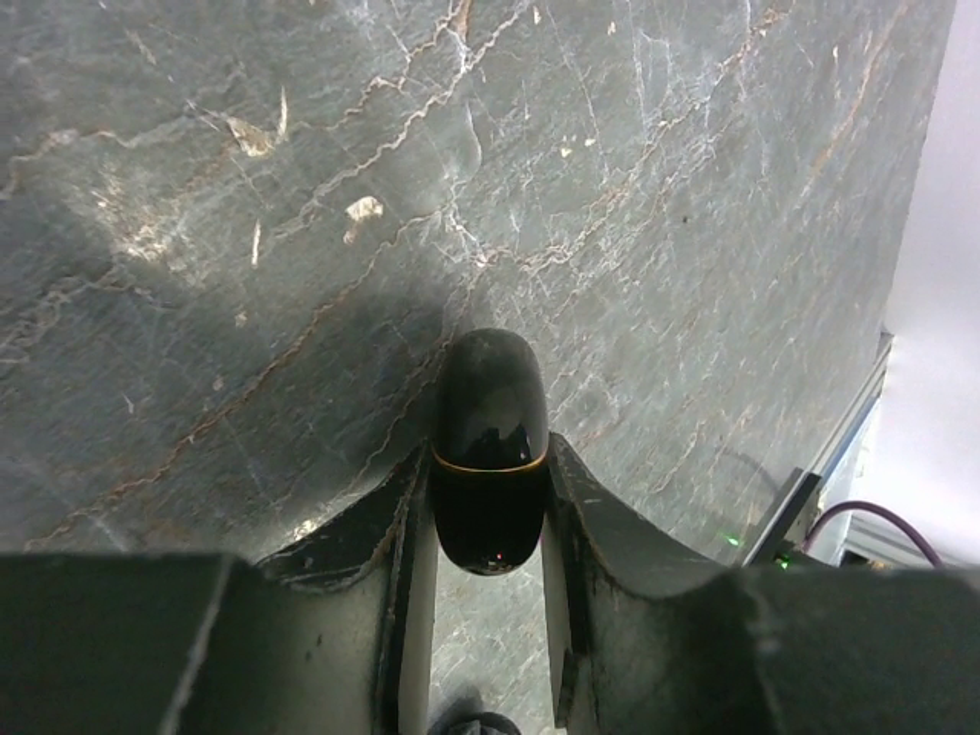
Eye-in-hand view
Question: Looking at this frame, how far are the fingertips from the glossy black earbud located at column 487, row 481? (Unit: inches) Format: JSON
Answer: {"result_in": 1.2}

